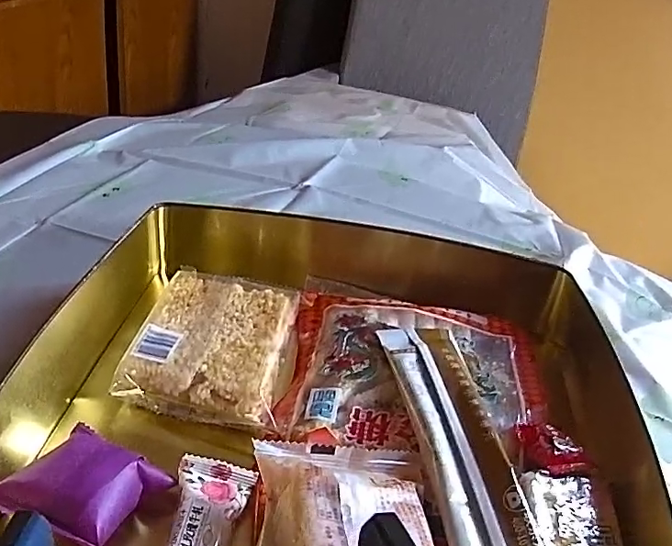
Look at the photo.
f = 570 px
* **sensor-to-point (x=170, y=33) distance (inches):** 51.5
* **distance camera to the silver sachet at (x=452, y=463) (inches):** 8.7
* **the tin at (x=16, y=390) camera distance (inches):** 7.9
* **spatial distance the silver sachet at (x=452, y=463) to the tin at (x=16, y=390) (inches):** 7.2
* **larger camera distance point (x=290, y=340) or point (x=256, y=72):** point (x=256, y=72)
* **camera-to-point (x=155, y=3) distance (inches):** 47.8
* **more distant of point (x=457, y=250) / point (x=198, y=316):** point (x=457, y=250)
